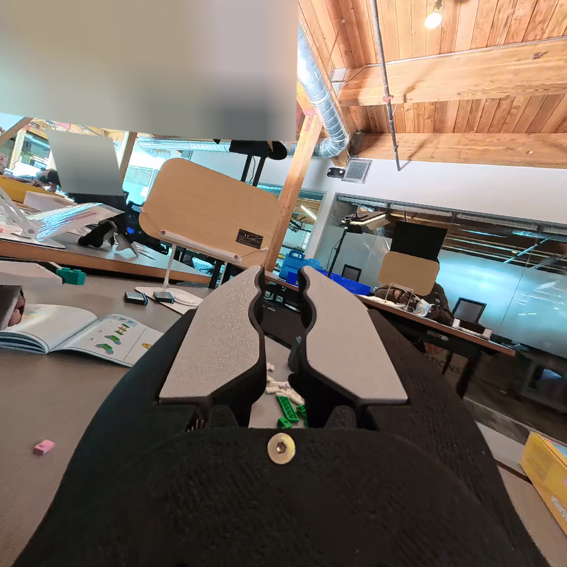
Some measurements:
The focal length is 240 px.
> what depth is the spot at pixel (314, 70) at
Around 2.170 metres.
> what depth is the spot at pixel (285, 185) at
Around 3.218 metres.
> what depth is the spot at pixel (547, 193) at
Around 2.890 metres.
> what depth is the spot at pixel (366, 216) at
Around 1.766 metres.
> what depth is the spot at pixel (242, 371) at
Around 0.070 metres.
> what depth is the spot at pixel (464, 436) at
Around 0.056 metres.
